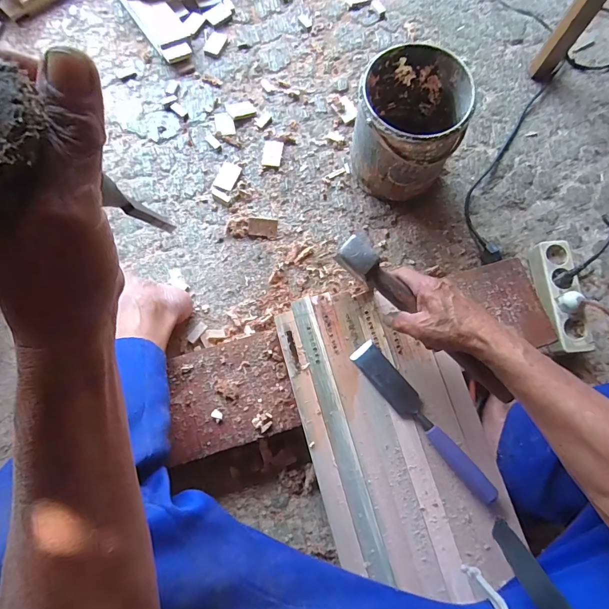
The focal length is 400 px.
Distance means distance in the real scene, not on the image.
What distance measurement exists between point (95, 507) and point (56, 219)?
0.499 feet

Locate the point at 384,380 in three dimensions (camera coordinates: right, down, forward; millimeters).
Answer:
(108, 103, 537)

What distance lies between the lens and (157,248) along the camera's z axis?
0.74 m

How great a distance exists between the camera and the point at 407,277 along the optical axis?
0.48 metres

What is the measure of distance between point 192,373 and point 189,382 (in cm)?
1.4

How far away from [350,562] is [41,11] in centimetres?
119.3

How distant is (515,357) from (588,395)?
0.07 m

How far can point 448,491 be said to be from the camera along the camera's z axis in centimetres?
50.7

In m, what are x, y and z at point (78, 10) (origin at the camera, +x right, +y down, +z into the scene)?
(-0.490, -0.639, 0.867)

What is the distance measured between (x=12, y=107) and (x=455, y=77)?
26.93 inches

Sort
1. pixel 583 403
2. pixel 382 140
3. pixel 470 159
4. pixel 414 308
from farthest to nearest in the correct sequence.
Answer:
pixel 470 159, pixel 382 140, pixel 414 308, pixel 583 403

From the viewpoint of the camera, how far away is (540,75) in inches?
32.88

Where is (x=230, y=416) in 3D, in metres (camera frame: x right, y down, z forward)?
(-0.109, 0.166, 0.592)

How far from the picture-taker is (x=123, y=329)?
1.814ft

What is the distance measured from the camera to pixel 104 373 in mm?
207

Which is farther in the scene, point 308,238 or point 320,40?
point 320,40

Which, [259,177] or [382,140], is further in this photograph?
[259,177]

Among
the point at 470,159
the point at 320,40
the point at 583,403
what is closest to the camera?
the point at 583,403

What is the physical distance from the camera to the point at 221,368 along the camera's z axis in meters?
0.61

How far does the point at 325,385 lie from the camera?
1.776 feet

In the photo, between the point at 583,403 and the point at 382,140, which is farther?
the point at 382,140

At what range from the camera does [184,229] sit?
2.461ft

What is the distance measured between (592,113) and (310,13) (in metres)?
0.64
